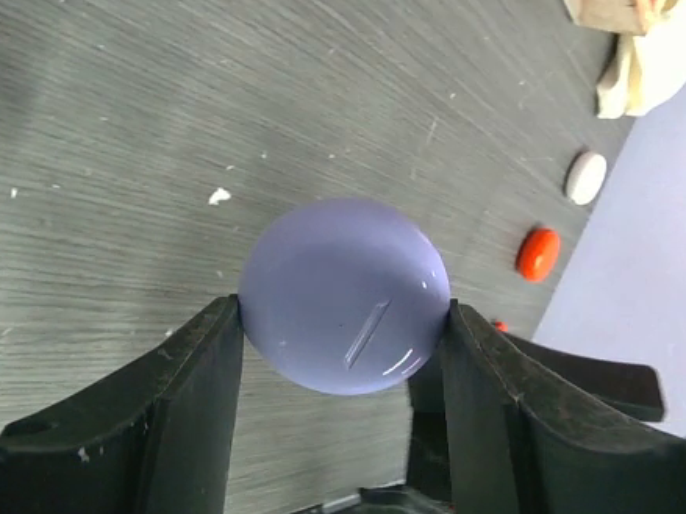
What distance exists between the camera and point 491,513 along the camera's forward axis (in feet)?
0.279

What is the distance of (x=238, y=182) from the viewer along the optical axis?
0.849ft

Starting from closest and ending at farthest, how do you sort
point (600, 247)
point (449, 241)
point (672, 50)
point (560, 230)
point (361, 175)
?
1. point (361, 175)
2. point (449, 241)
3. point (672, 50)
4. point (560, 230)
5. point (600, 247)

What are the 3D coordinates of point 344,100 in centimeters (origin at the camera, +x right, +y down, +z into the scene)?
(0.1, -7.4, 28.9)

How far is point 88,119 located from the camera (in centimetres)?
19.8

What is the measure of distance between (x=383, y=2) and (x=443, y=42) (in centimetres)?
5.9

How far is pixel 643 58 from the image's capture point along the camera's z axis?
0.497 metres

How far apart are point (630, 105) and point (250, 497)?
1.447ft

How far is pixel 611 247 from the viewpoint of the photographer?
0.690m

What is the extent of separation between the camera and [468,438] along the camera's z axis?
0.335 feet

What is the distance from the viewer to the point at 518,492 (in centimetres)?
7.3

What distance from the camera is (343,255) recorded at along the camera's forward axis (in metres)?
0.131

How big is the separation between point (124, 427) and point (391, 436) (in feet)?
1.444

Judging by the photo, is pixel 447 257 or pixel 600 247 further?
pixel 600 247

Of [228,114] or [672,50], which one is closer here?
[228,114]

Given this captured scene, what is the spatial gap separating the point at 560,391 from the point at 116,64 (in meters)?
0.172

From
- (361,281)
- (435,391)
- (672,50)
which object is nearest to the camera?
(361,281)

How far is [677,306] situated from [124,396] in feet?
2.236

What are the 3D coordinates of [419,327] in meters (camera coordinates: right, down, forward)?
(0.017, 0.015, 0.136)

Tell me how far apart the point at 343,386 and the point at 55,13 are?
0.137 meters

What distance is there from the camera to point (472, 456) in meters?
0.098

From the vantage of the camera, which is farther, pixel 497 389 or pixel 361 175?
pixel 361 175

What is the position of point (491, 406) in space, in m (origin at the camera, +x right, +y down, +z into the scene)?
(0.022, 0.022, 0.089)
